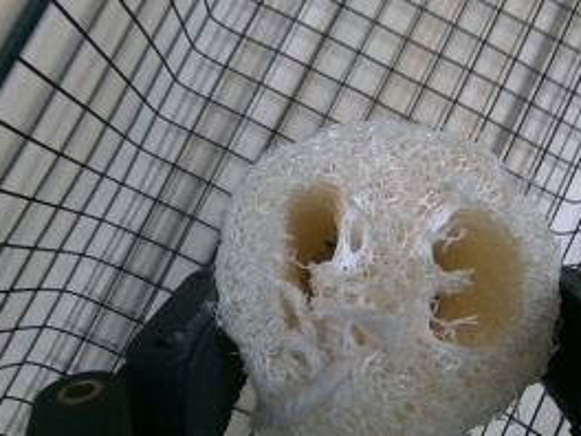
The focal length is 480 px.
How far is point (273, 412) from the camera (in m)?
0.075
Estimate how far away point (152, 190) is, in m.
0.163
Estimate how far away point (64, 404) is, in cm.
6.2
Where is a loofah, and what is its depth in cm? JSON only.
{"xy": [388, 258], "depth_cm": 7.9}
